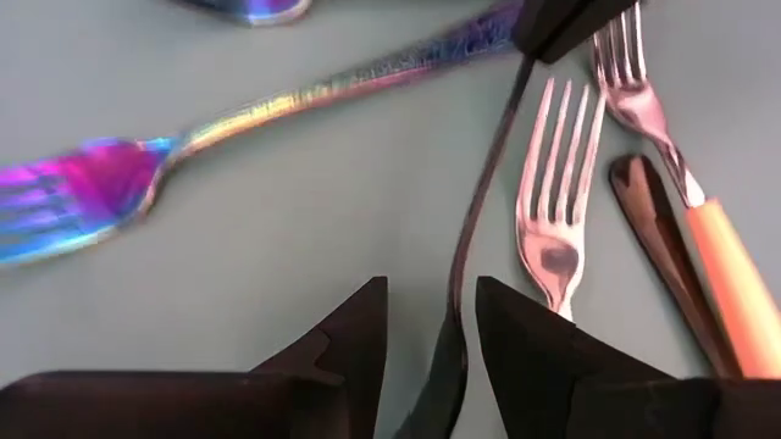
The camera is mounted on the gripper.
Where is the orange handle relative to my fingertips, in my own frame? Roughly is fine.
Should be 4 inches right, 0 inches down and 0 inches forward.
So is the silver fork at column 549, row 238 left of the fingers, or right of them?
Right, that's it.
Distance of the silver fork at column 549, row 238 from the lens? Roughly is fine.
The depth is 5 inches.
